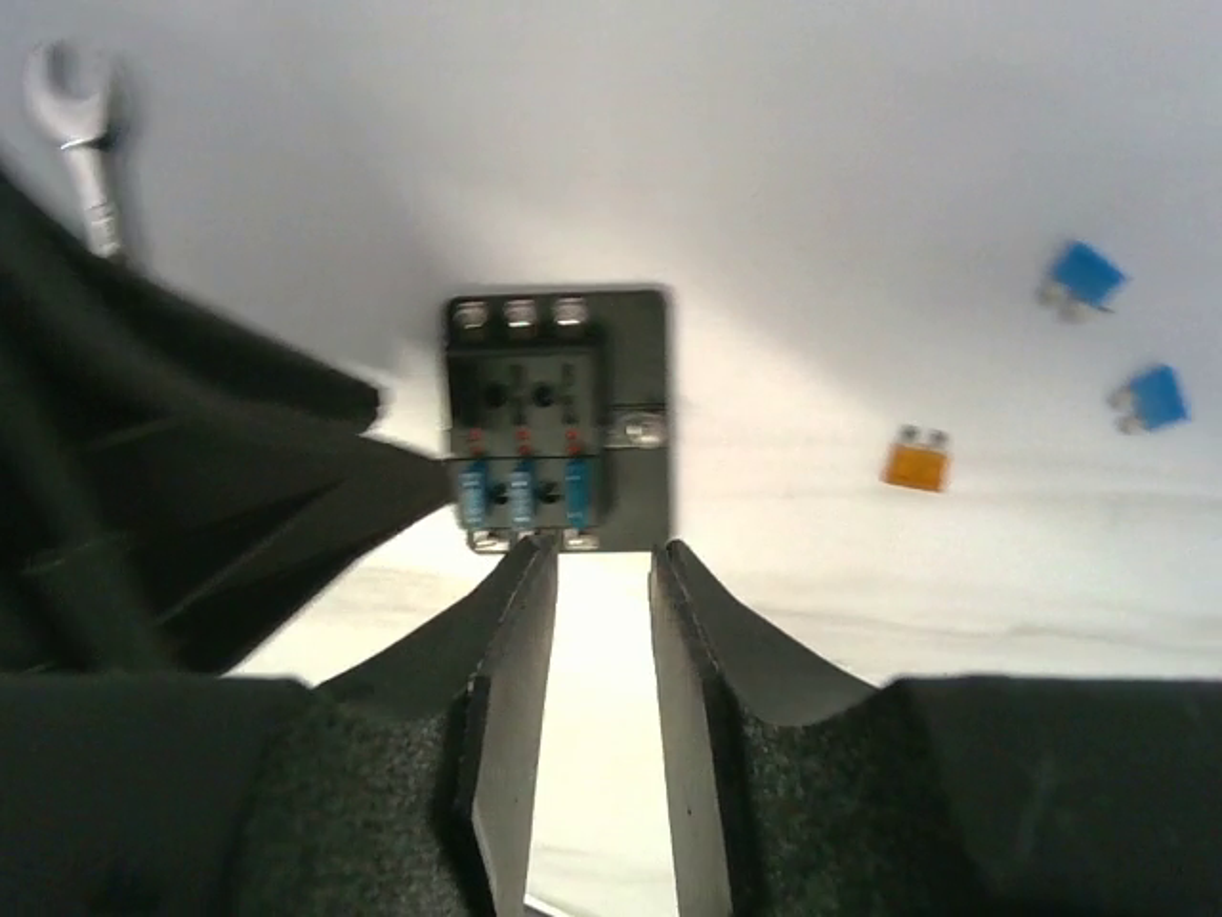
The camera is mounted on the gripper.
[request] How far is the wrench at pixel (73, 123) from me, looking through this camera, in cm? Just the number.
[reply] 22.3
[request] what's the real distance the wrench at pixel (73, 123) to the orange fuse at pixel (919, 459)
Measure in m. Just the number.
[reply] 0.282
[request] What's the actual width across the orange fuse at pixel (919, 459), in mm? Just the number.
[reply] 19
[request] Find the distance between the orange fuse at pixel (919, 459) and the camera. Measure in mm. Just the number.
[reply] 244
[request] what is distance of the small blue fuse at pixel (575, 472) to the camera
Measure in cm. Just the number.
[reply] 22.5
